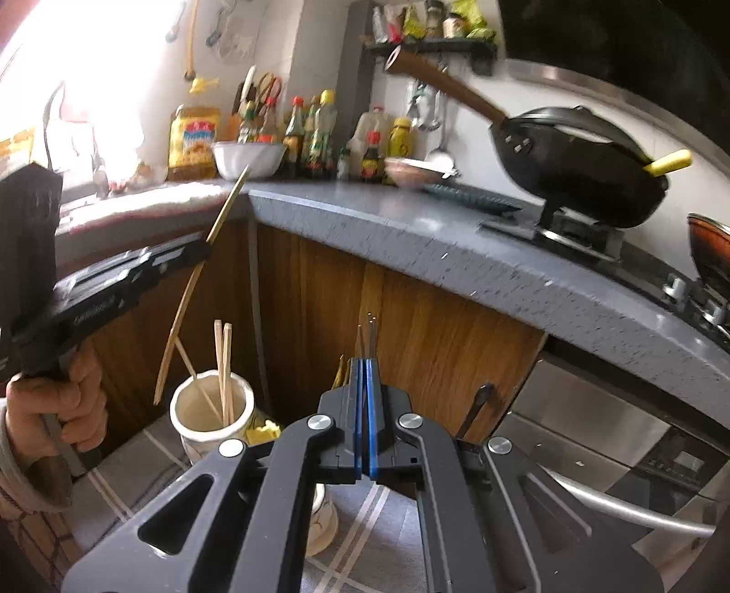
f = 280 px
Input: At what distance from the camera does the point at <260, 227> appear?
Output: 45.8 cm
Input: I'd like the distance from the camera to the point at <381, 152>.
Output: 74.9 cm
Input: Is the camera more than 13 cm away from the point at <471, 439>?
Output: yep
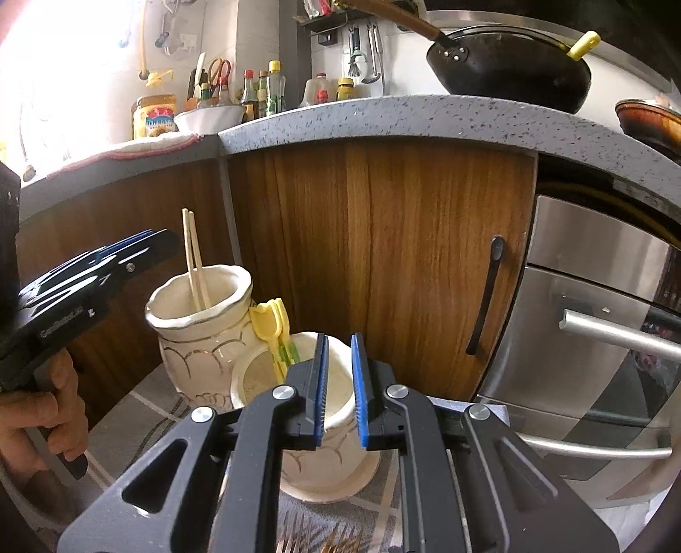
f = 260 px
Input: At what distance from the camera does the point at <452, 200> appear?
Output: 24.7 cm
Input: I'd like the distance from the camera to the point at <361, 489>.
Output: 16.5 cm
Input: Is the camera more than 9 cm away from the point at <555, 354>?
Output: yep
